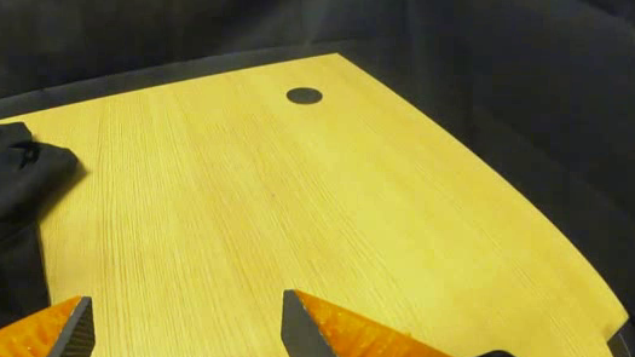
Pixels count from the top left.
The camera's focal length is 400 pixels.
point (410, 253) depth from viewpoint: 0.31 m.
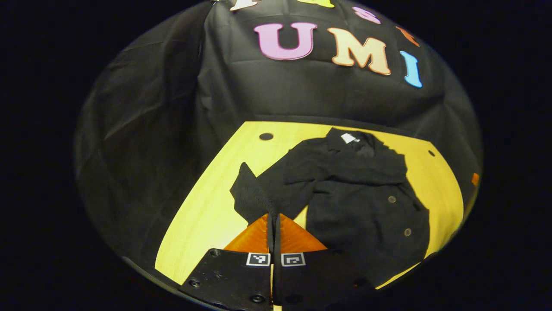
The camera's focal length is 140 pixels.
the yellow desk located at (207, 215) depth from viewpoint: 0.22 m.
